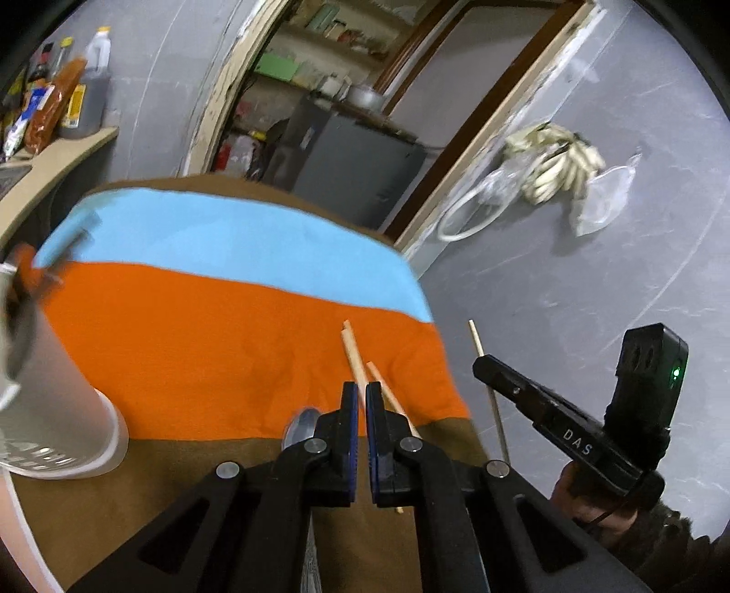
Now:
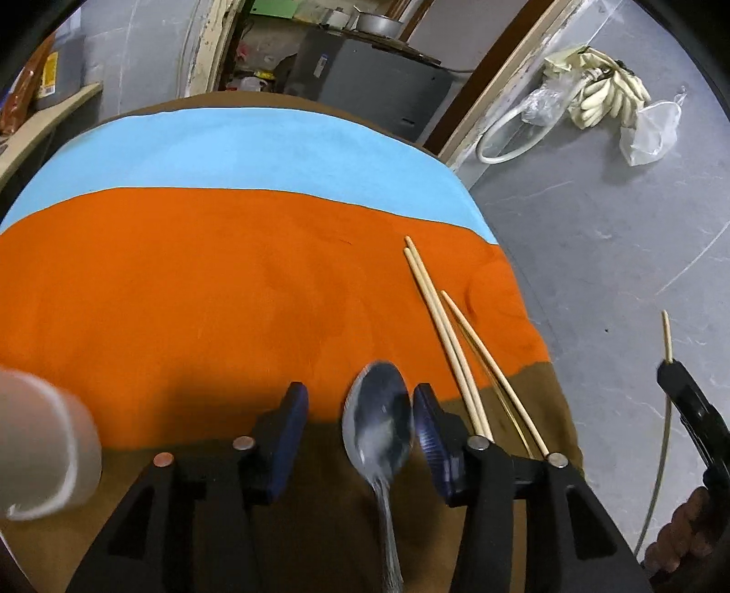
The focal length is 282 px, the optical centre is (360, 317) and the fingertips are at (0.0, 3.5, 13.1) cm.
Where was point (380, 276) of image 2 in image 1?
[322, 350]
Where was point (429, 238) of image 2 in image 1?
[366, 321]
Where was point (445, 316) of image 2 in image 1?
[367, 380]
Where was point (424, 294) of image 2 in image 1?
[352, 365]
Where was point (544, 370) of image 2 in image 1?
[457, 424]
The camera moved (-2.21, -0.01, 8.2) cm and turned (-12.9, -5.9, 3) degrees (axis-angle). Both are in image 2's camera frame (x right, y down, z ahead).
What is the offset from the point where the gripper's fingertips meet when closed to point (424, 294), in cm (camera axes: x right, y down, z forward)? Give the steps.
In image 1: (352, 365)
Lens distortion: small
Without the rotation = (352, 365) rotated by (12.9, 5.9, -3) degrees = (382, 301)
Disparity in x = 382 - 424 = -42 px
Pixels from centre = 382 - 360 = 22 px
Depth = (focal length * move right - pixels from centre * move ahead) / disparity = (282 * (-2.21) - 22 * 8.2) / (-42) = (-623.22 - 180.4) / (-42) = -803.62 / (-42) = 19.1 cm
Right of the camera = (x - centre x) * depth / focal length = (424 - 360) * 19.1 / 282 = 4.3 cm
Down from the camera = (y - centre y) * depth / focal length = (294 - 317) * 19.1 / 282 = -1.6 cm
From the fingertips = (right, down, depth) - fingertips = (4.3, -1.6, 19.1) - (0.0, 3.5, 13.1) = (4.3, -5.1, 6.0) cm
Between the fingers? no
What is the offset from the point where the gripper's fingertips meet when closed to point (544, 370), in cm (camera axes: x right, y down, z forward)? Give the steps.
In image 1: (457, 424)
Lens distortion: too large to triangulate
Depth by eye: about 21.8 cm
Right of the camera: about 17.0 cm
Down from the camera: about 4.9 cm
From the fingertips = (right, down, depth) - fingertips = (17.0, 4.9, 21.8) - (0.0, 3.5, 13.1) = (17.0, 1.4, 8.7) cm
Between the fingers? no
